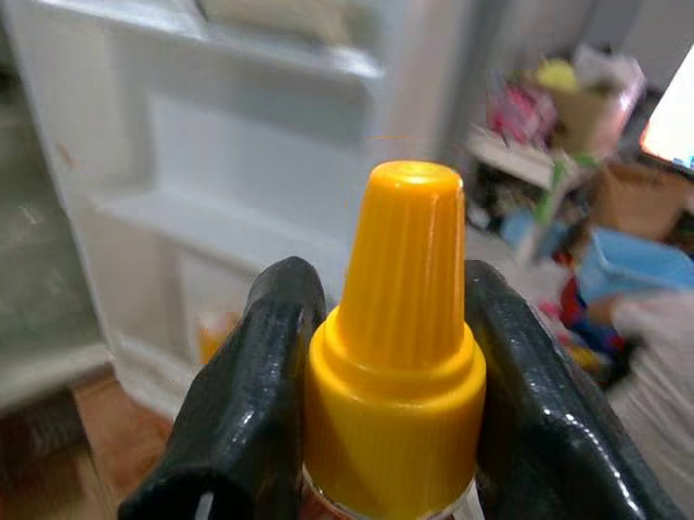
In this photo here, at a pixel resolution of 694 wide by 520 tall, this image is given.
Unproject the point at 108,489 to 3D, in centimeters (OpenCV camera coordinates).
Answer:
(-41.2, 40.6, 75.4)

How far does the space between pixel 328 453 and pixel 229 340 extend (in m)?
0.024

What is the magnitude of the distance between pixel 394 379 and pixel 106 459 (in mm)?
847

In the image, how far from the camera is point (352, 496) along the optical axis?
69 millimetres

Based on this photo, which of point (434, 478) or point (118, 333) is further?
point (118, 333)

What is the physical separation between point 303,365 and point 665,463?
3.249 feet

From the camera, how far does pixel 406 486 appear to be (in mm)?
67

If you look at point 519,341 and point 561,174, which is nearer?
point 519,341

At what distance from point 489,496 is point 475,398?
0.69 inches

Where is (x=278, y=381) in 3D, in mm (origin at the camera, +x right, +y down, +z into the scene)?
(-9, 17, 59)

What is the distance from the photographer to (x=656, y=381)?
33.51 inches

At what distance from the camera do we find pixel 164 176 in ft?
1.781

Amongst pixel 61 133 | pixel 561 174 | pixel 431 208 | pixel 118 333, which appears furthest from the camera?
pixel 561 174

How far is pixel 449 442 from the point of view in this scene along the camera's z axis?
0.214 ft

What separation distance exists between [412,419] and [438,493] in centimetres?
1.6

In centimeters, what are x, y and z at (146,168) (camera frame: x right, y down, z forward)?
(-24.7, -10.8, 54.0)

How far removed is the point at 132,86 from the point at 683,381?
3.281ft

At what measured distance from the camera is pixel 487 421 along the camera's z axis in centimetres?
7.0

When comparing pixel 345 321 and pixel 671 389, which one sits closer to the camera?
pixel 345 321

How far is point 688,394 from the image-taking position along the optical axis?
77.9 centimetres

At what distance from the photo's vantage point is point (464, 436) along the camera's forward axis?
67 mm

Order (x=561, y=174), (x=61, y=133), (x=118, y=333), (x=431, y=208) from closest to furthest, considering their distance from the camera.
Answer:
(x=431, y=208), (x=61, y=133), (x=118, y=333), (x=561, y=174)

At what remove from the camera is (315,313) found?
78mm
